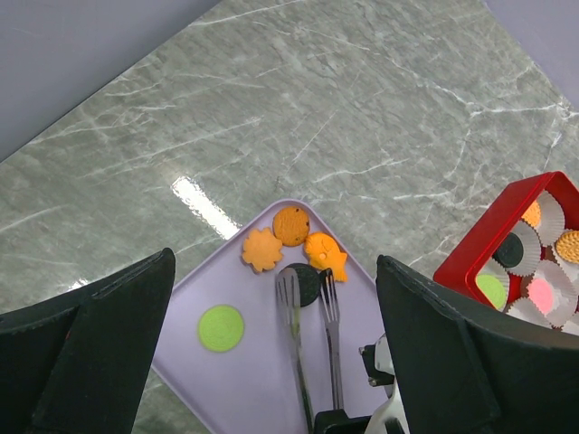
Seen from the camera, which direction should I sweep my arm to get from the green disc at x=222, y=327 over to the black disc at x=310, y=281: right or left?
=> right
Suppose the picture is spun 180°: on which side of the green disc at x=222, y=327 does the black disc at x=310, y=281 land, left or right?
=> left
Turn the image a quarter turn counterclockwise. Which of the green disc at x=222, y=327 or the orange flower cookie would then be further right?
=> the green disc
